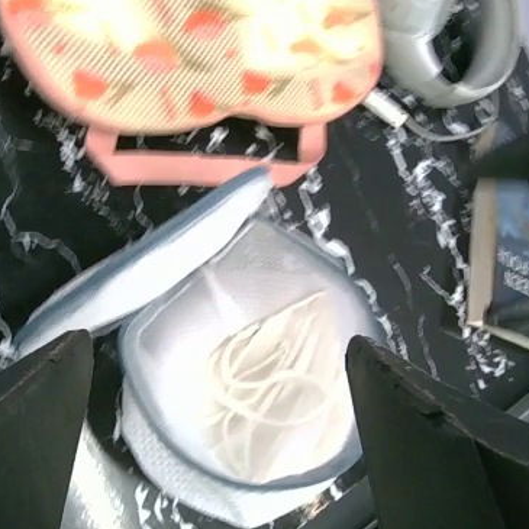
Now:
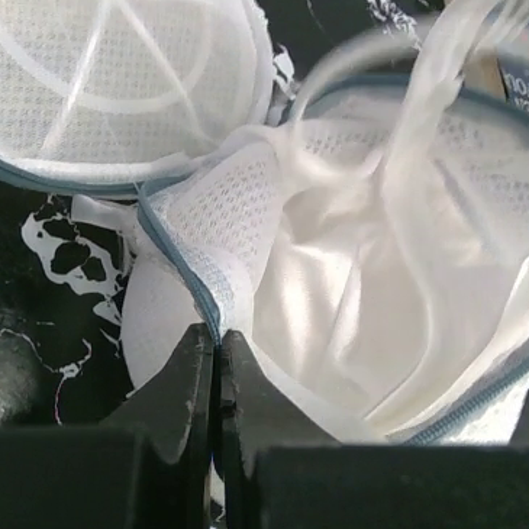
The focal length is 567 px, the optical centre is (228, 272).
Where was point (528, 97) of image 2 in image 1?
[519, 273]
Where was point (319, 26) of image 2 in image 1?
[359, 194]
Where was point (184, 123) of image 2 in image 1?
[231, 260]
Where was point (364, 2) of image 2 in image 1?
[401, 180]
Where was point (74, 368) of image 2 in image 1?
hidden
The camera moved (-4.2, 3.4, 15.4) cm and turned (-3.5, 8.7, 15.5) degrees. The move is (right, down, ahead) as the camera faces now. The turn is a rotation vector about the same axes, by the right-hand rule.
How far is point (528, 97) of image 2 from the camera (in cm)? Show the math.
Match in image 1: (519, 273)
Lens distortion: small
Without the rotation = (519, 273) rotated by (3.5, -8.7, -15.5) degrees = (406, 177)
Parallax in x = 406 − 528 = -122 px
Pixels from centre = 406 − 228 = 178 px
Depth = (focal length × move right − pixels from centre × move ahead) ÷ parallax = (567 × (-4.2) − 178 × 15.4) ÷ (-122) = (-2381.4 − 2741.2) ÷ (-122) = -5122.6 ÷ (-122) = 42.0 cm
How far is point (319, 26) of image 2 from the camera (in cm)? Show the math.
Match in image 1: (359, 194)
Lens distortion: small
Without the rotation = (359, 194) rotated by (3.5, -8.7, -15.5) degrees = (243, 140)
Parallax in y = 140 − 26 = 114 px
Pixels from centre = 140 − 272 = -132 px
Depth = (focal length × move down − pixels from centre × move ahead) ÷ parallax = (567 × 3.4 − (-132) × 15.4) ÷ 114 = (1927.8 − (-2032.8)) ÷ 114 = 3960.6 ÷ 114 = 34.7 cm
